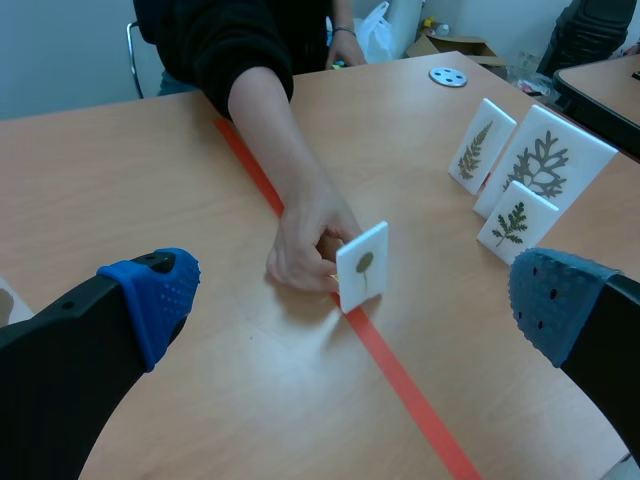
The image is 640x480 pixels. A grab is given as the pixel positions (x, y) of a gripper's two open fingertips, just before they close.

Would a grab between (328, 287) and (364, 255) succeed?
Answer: No

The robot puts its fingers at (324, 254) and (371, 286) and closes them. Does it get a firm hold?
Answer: Yes

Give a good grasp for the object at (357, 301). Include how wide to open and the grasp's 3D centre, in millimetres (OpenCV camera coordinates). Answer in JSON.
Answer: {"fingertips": [[326, 286], [390, 242]], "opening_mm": 84, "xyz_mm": [33, 14, 356]}

